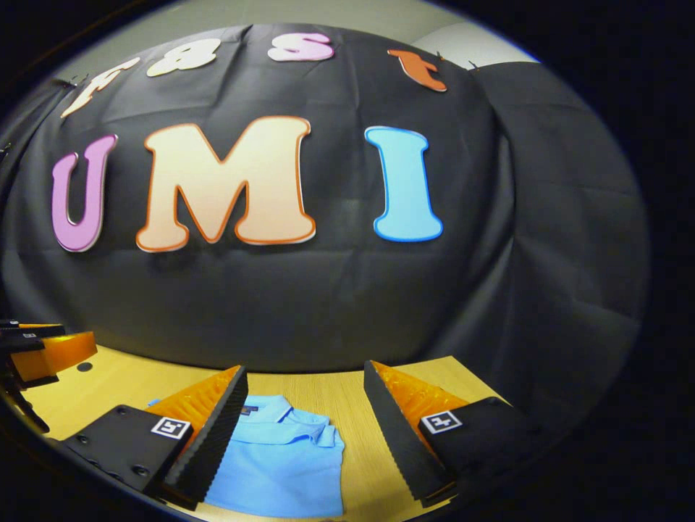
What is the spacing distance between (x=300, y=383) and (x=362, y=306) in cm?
23.8

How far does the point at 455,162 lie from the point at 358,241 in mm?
370

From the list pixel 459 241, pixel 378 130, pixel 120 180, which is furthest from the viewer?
pixel 459 241

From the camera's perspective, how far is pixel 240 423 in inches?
10.60

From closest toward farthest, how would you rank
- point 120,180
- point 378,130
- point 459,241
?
point 120,180
point 378,130
point 459,241

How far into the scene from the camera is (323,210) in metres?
0.420

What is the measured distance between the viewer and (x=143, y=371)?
32.3 centimetres

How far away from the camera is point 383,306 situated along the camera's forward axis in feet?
1.610

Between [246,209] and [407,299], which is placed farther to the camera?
[407,299]

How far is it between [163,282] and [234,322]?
0.179 metres

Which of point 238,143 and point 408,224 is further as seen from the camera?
point 408,224

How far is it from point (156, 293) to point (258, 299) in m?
0.231

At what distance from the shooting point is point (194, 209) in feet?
1.118

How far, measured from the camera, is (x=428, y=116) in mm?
481

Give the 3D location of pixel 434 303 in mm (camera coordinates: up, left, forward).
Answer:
(-115, -219, 536)

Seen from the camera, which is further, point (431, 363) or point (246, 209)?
point (431, 363)

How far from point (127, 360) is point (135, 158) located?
0.571 meters

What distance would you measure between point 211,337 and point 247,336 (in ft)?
0.267

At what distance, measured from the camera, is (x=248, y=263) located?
0.392 m

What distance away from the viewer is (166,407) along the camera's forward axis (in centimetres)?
5.6

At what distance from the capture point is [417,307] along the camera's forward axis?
521 millimetres

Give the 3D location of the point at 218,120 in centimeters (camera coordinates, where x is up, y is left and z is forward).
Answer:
(34.0, 24.8, 34.0)

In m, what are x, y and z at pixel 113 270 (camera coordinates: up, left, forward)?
(-0.019, 0.484, 0.293)
